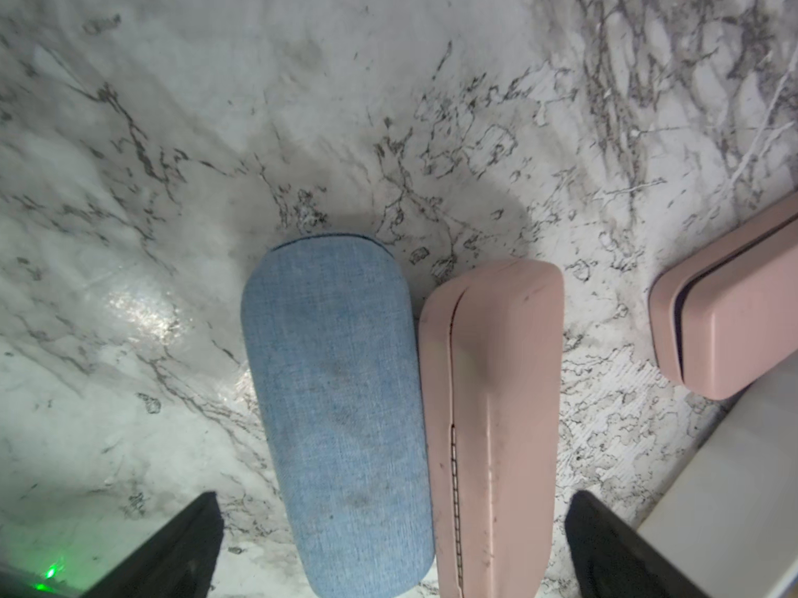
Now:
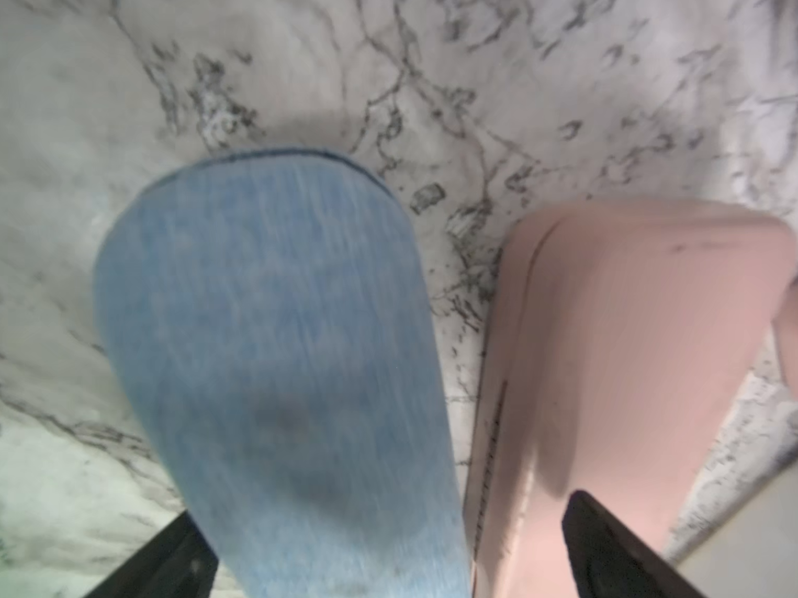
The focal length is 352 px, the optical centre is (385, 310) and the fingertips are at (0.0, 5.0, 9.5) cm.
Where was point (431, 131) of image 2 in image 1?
[419, 219]
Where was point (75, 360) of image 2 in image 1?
[211, 359]
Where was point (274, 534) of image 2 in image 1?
[316, 449]
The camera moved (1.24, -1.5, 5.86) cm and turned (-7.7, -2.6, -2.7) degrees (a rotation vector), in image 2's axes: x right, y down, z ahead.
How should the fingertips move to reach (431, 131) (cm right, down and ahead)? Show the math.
Same point in image 1: (419, 219)
Lens distortion: small
Without the rotation = (419, 219) rotated by (7.7, 2.6, 2.7) degrees = (443, 168)
Shift in y = 168 - 131 = 37 px
Pixels from centre = 168 - 310 = -142 px
Depth = (focal length * move down - pixels from centre * move ahead) / shift = (352 * (-1.5) - (-142) * 5.86) / 37 = (-528 - (-832.12)) / 37 = 304.12 / 37 = 8.2 cm
Right of the camera ~ 1.1 cm
Down from the camera ~ -3.9 cm
From the fingertips = (right, down, depth) - fingertips = (1.1, -3.9, 8.2) - (0.0, 5.0, 9.5) = (1.1, -8.9, -1.3) cm
Would closing now pinch that exact spot? no
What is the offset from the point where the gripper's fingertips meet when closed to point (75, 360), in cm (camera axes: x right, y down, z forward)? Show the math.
Same point in image 1: (211, 359)
Lens distortion: small
Without the rotation = (211, 359) rotated by (7.7, 2.6, 2.7) degrees = (231, 303)
Shift in x = 231 - 75 = 156 px
Pixels from centre = 231 - 385 = -154 px
Depth = (focal length * move right - pixels from centre * move ahead) / shift = (352 * 1.24 - (-154) * 5.86) / 156 = (436.48 - (-902.44)) / 156 = 1338.92 / 156 = 8.6 cm
Right of the camera = (x - centre x) * depth / focal length = (75 - 385) * 8.6 / 352 = -7.6 cm
Down from the camera = (y - centre y) * depth / focal length = (360 - 310) * 8.6 / 352 = 1.2 cm
From the fingertips = (right, down, depth) - fingertips = (-7.6, 1.2, 8.6) - (0.0, 5.0, 9.5) = (-7.6, -3.8, -0.9) cm
Would closing now pinch that exact spot? no
